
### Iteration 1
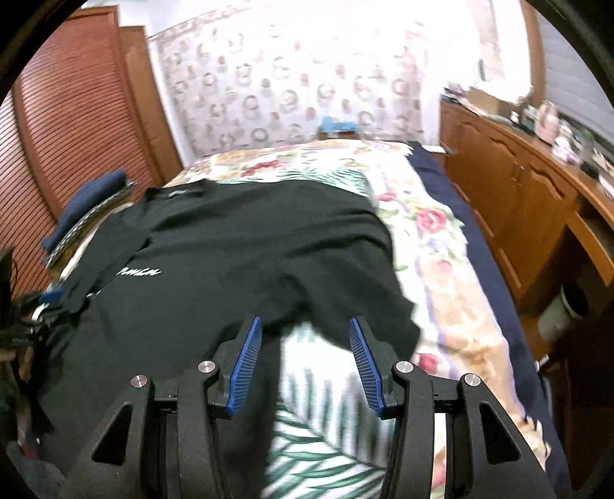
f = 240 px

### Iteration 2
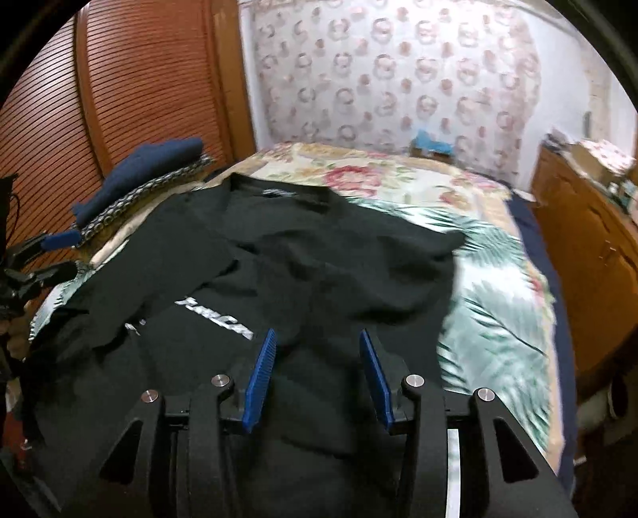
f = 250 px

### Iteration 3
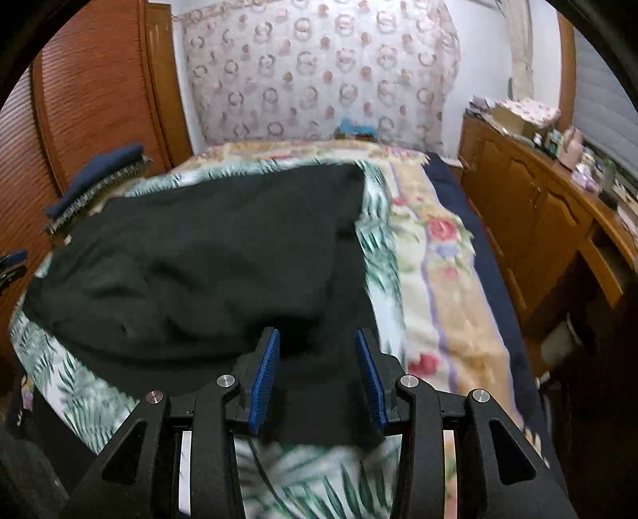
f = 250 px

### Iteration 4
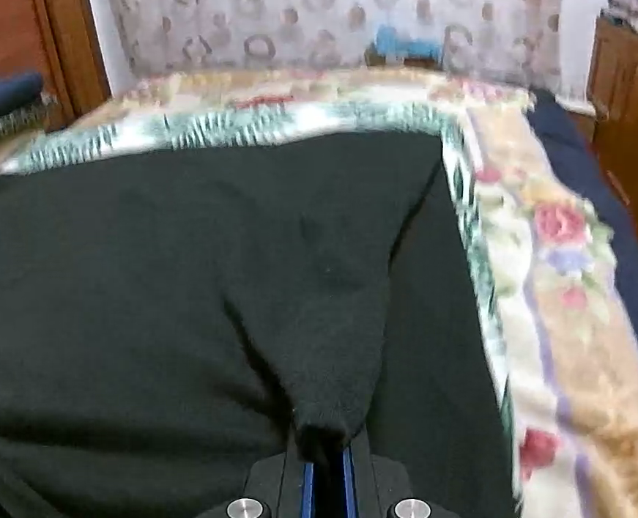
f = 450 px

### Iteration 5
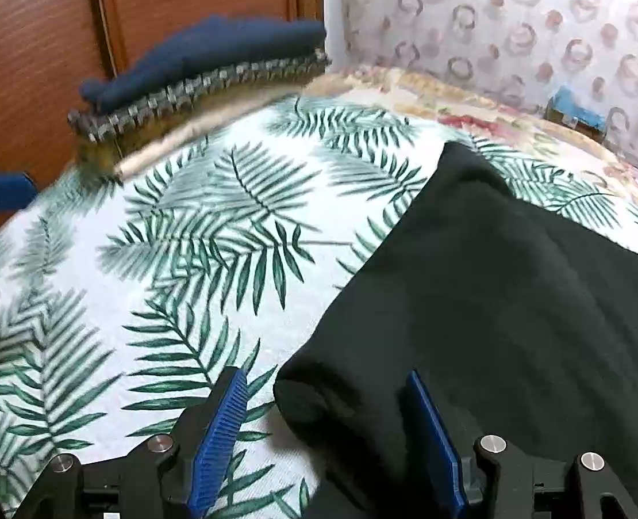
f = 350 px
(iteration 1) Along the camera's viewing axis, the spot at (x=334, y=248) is 198 millimetres out.
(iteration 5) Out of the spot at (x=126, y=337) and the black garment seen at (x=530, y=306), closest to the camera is the black garment seen at (x=530, y=306).
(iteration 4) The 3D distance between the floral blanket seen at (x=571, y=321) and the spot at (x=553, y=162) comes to 523 millimetres.
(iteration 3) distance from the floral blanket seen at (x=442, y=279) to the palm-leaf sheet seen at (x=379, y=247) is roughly 416 millimetres
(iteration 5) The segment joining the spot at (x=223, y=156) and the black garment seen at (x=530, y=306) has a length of 256 millimetres.
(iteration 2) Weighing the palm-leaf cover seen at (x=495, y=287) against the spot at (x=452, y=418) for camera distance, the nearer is the spot at (x=452, y=418).
